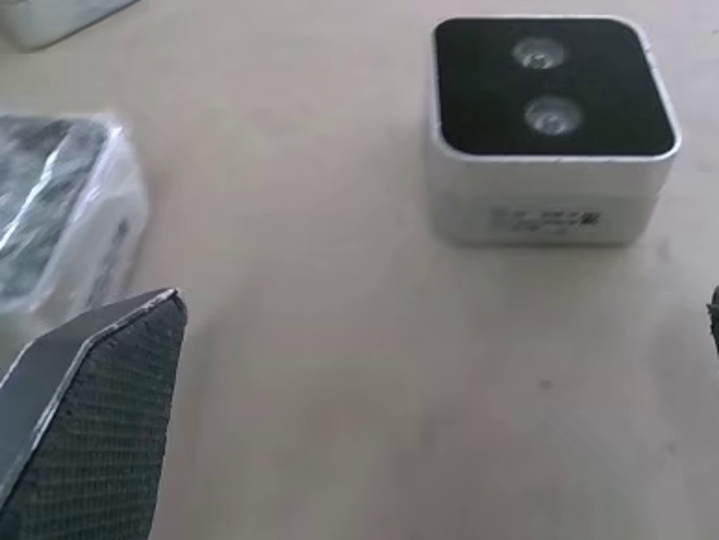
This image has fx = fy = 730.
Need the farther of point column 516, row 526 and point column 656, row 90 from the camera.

point column 656, row 90

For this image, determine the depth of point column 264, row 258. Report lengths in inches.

5.4in

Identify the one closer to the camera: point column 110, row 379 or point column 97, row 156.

point column 110, row 379

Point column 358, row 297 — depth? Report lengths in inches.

5.1in

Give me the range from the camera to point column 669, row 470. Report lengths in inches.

4.2in

